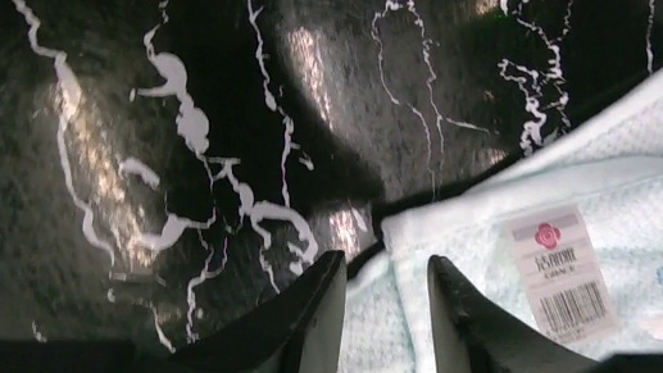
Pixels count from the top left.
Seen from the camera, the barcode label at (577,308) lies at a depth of 19.7 centimetres.
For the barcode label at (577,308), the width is 1.6 centimetres.
